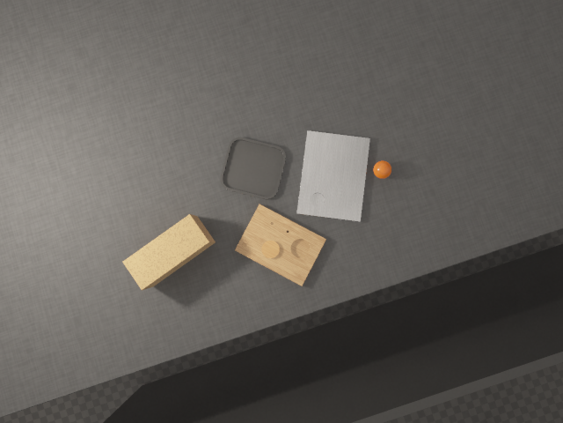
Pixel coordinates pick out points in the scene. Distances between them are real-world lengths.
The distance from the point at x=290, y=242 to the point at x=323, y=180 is 17.2 cm.
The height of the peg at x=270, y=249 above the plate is 0.6 cm.
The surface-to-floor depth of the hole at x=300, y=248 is 0.9 cm.
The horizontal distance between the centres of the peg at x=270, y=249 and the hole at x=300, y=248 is 7.1 cm.
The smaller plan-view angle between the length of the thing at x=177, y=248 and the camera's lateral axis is 35 degrees.
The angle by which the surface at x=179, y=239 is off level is 0 degrees.
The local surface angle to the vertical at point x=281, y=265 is 90 degrees.
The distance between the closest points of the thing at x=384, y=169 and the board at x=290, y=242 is 19.4 cm.
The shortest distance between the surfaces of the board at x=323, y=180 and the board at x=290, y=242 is 2.2 cm.
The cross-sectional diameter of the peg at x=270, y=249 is 4.3 cm.
